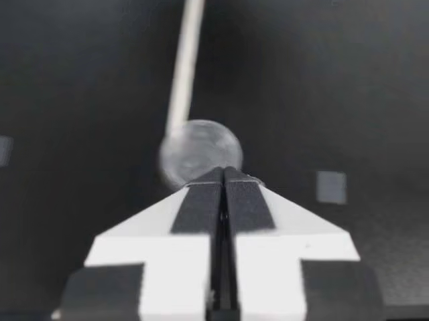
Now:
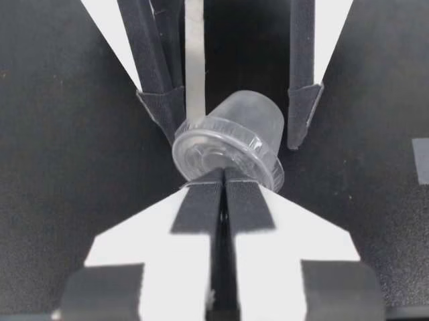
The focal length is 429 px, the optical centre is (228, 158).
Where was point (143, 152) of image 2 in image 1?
[134, 151]
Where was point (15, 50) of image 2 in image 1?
[47, 62]
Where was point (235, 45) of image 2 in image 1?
[210, 87]
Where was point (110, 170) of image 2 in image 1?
[109, 160]
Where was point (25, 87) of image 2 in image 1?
[52, 90]
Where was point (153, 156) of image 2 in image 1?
[141, 155]
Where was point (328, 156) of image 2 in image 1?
[261, 174]
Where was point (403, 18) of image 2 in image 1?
[325, 89]
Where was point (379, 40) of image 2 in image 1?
[307, 101]
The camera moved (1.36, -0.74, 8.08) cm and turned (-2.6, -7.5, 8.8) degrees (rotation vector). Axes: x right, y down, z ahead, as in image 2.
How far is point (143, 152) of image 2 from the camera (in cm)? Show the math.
Match in image 1: (134, 151)
Lens distortion: small
Corrected for the turn = (134, 151) rotated by (2.6, 7.5, -8.8) degrees = (190, 142)
Shift in x = 190 - 143 = 47 px
Pixels from centre = 190 - 228 = -38 px
Depth = (focal length * move right - pixels from centre * move ahead) / shift = (429 * 1.36 - (-38) * 8.08) / 47 = (583.44 - (-307.04)) / 47 = 890.48 / 47 = 18.9 cm
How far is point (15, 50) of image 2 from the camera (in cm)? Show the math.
Match in image 1: (47, 62)
Lens distortion: small
Corrected for the turn = (47, 62) rotated by (2.6, 7.5, -8.8) degrees = (95, 70)
Shift in x = 95 - 15 = 80 px
Pixels from centre = 95 - 228 = -133 px
Depth = (focal length * move right - pixels from centre * move ahead) / shift = (429 * 1.36 - (-133) * 8.08) / 80 = (583.44 - (-1074.64)) / 80 = 1658.08 / 80 = 20.7 cm
